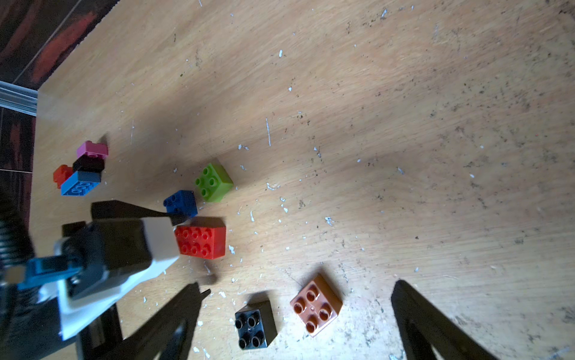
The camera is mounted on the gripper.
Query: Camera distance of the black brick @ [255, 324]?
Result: 7 in
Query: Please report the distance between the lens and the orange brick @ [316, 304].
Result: 7 in
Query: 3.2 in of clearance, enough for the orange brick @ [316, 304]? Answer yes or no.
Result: yes
